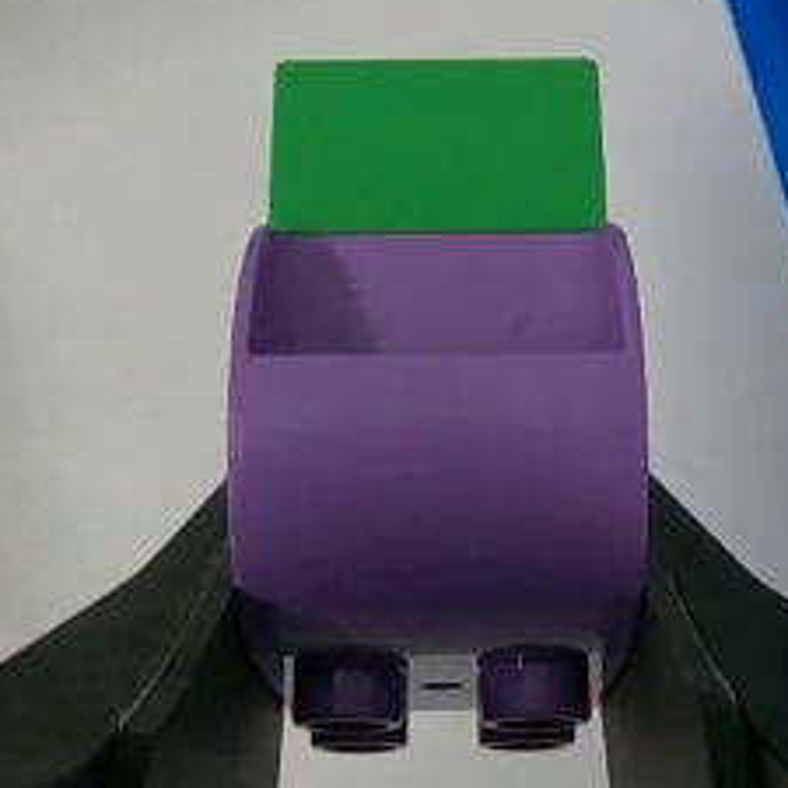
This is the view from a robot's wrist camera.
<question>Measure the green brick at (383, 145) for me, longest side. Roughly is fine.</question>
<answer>about 3 cm</answer>
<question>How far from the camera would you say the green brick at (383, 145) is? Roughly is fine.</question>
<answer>about 13 cm</answer>
